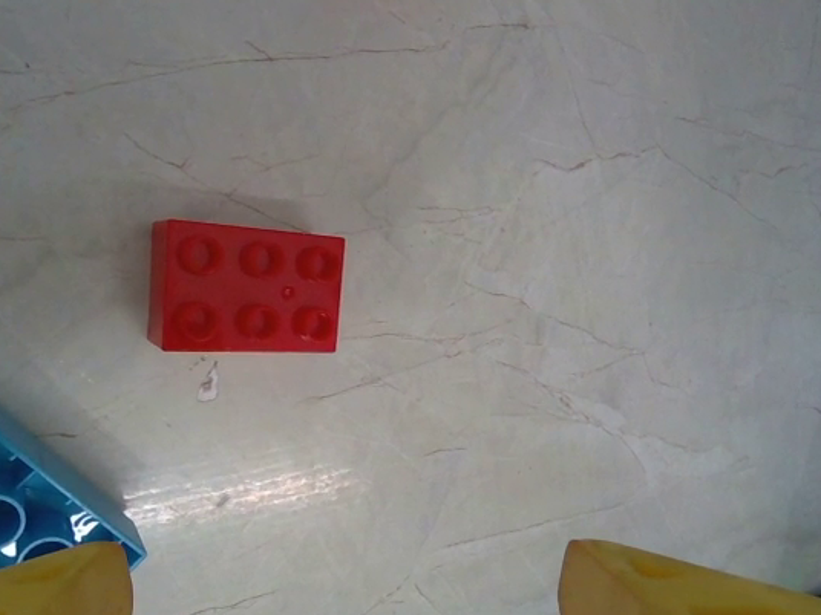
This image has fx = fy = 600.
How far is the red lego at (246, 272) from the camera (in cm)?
15.2
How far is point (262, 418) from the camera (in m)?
0.180
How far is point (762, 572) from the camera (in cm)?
34.1
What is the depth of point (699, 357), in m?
0.280
